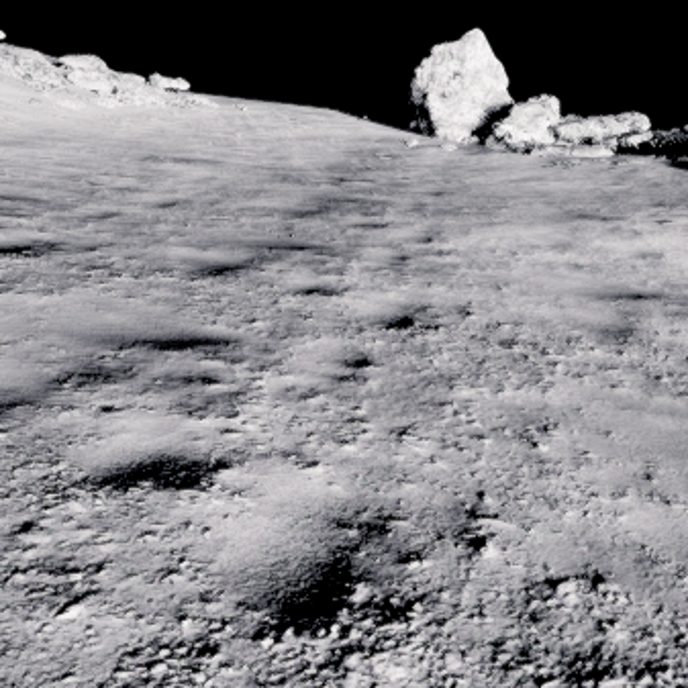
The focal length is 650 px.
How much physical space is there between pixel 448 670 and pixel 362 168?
15182 mm

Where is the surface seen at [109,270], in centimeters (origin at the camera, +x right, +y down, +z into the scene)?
(-240, -72, 658)

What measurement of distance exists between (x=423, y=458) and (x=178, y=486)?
4.67ft

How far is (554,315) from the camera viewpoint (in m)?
7.17

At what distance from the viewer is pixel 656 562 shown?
3.01 meters

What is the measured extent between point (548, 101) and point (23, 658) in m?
22.3

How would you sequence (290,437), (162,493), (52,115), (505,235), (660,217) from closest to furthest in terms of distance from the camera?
(162,493), (290,437), (505,235), (660,217), (52,115)

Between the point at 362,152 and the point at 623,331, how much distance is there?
12.7 m

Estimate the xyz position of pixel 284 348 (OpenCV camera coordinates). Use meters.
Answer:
(-0.48, 0.05, 5.11)

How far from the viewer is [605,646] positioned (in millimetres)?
2401

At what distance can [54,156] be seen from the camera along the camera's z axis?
42.2 feet

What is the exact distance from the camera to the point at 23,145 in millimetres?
13310

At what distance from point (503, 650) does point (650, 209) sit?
1252 cm

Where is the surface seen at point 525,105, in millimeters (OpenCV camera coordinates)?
(5257, -6905, 21336)

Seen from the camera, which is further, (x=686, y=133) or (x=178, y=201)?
(x=686, y=133)

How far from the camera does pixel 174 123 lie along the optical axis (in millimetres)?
18725

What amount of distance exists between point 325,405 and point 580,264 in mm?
6692

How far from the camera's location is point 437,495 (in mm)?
3304

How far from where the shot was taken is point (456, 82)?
22.1 meters

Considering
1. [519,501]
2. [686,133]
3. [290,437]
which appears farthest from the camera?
[686,133]

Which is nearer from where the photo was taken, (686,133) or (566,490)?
(566,490)

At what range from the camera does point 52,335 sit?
4550 millimetres

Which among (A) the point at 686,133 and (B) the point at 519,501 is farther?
(A) the point at 686,133
